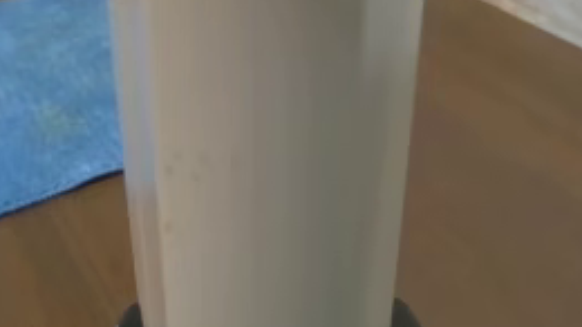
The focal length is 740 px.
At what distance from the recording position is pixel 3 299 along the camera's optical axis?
0.35m

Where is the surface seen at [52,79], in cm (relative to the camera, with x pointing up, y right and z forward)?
(6.0, -17.0, 51.4)

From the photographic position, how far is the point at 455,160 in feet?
1.46

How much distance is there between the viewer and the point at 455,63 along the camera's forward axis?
54.5cm

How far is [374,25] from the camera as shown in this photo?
0.06 meters

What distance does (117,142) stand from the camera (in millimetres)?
452

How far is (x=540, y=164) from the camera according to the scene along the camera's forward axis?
1.452ft

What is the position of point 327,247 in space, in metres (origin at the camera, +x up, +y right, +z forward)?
(-0.007, 0.003, 0.062)

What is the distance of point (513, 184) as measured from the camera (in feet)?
1.40

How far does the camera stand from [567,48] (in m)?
0.56

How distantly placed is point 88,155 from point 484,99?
0.26 meters

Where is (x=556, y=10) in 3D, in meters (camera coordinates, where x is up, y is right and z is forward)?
(0.122, 0.210, 0.581)

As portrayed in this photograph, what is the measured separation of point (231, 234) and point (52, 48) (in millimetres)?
533

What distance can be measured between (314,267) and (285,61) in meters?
0.02

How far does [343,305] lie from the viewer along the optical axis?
0.07m

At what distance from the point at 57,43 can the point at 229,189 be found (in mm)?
542
